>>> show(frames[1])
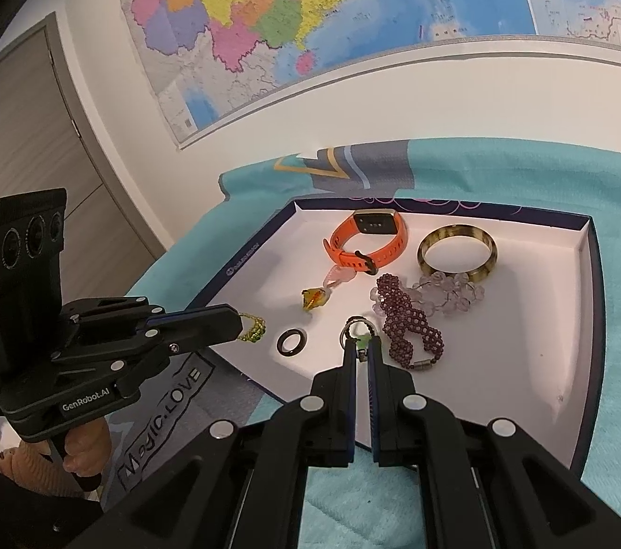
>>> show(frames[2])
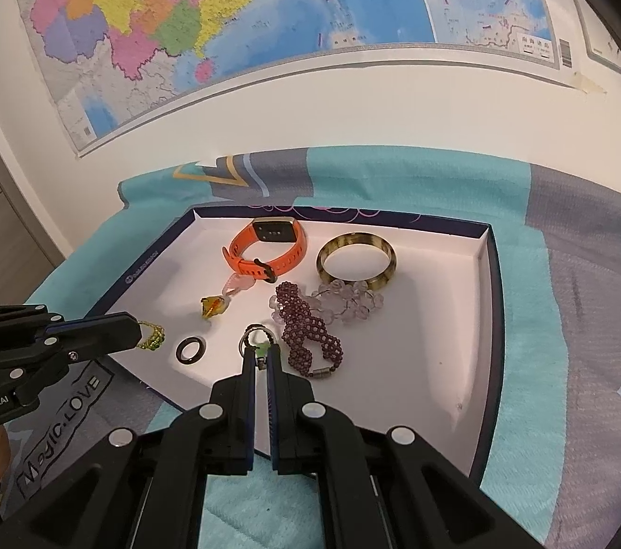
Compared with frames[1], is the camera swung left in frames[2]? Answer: no
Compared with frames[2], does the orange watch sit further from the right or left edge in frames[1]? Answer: left
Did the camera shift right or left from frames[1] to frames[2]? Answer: right
